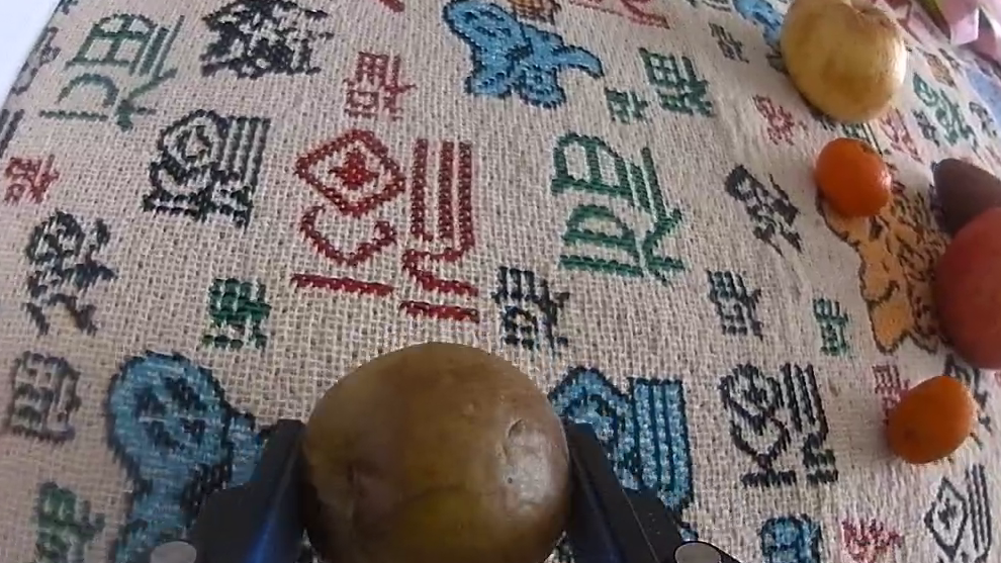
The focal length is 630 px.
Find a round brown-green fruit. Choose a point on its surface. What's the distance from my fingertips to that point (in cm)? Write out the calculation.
Where the fingertips would meet: at (429, 439), depth ≈ 13.1 cm
Round brown-green fruit: at (430, 408), depth ≈ 9.2 cm
Ahead = object depth − fingertip depth = 9.2 − 13.1 = -3.9 cm
Right of the fingertips ≈ 0.0 cm
Down from the fingertips ≈ -1.5 cm
Straight-line distance = √(ahead² + right² + down²) = √((-3.9)² + 0.0² + (-1.5)²) = 4.2 cm
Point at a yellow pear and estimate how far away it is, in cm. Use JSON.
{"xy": [844, 58], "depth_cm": 21.1}
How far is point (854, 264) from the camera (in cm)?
19.8
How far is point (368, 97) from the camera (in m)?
0.196
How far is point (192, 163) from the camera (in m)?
0.172
